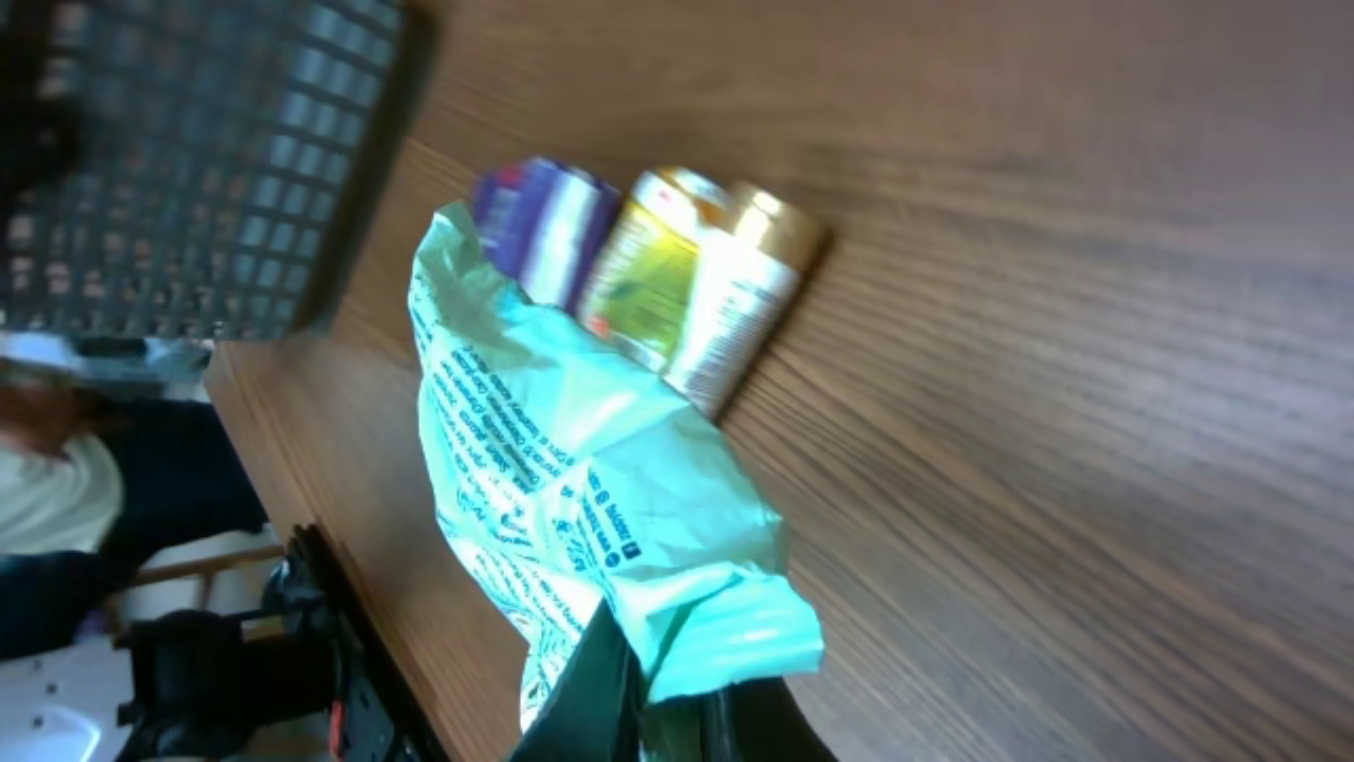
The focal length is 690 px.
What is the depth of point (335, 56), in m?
0.54
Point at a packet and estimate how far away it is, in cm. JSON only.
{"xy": [604, 509], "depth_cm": 9.5}
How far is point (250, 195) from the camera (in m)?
0.56
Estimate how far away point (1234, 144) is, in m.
0.24
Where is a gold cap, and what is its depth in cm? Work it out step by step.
Location: (773, 229)
Edges: (729, 204), (820, 250)
Apparent size = sqrt((820 - 729)^2 + (250 - 204)^2) = 102 px
Actual size: about 4.8 cm
Distance = focal length * actual size / apparent size = 690 * 4.8 / 102 = 32.5 cm
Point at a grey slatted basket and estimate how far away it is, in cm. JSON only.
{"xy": [242, 98], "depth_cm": 51.6}
